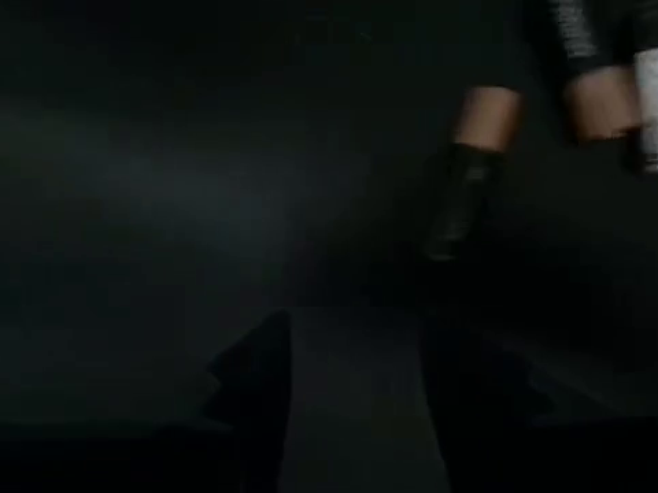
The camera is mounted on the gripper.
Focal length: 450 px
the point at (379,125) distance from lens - 6 inches
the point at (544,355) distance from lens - 6 inches
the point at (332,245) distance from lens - 6 inches
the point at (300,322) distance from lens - 6 inches
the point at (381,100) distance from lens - 6 inches
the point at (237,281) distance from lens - 6 inches
